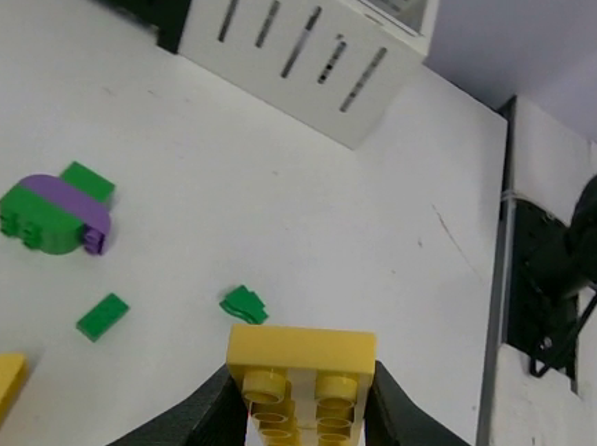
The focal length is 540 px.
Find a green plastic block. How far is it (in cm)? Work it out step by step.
Pixel: (110, 309)
Endpoints: (84, 334), (120, 298)
Size in the image = sqrt((120 - 84)^2 + (334 - 298)^2) = 51 px
True size ≈ 3.4 cm
Distance = focal length * true size / size in the image = 540 * 3.4 / 51 = 36.0 cm
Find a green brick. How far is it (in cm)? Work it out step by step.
Pixel: (79, 176)
Endpoints: (66, 169), (110, 194)
Size in the image = sqrt((110 - 66)^2 + (194 - 169)^2) = 51 px
True size ≈ 3.3 cm
Distance = focal length * true size / size in the image = 540 * 3.3 / 51 = 34.9 cm
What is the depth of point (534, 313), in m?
0.550
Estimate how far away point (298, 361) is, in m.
0.116
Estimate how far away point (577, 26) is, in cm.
62.9
